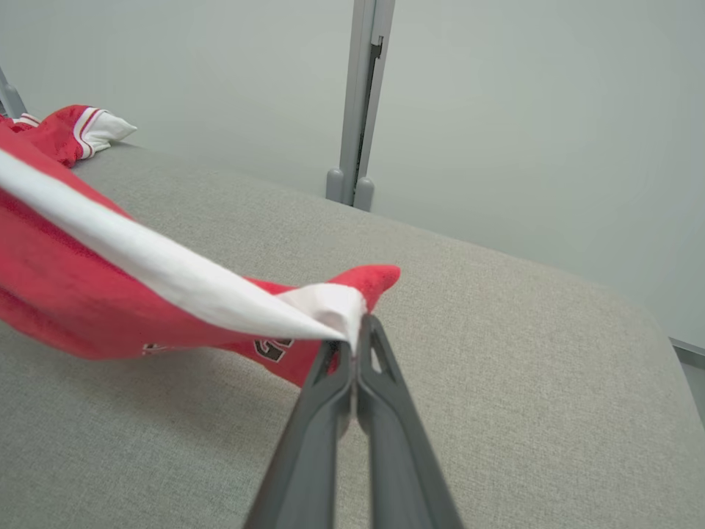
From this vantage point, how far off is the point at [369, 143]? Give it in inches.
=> 30.8 inches
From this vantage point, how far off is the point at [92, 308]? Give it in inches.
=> 4.3 inches
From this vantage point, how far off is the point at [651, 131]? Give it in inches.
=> 23.6 inches
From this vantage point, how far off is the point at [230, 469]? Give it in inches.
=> 9.4 inches
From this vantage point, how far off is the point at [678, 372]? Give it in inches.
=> 15.2 inches
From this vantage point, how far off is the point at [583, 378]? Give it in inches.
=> 13.5 inches
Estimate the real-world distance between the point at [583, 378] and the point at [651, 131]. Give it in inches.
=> 19.3 inches
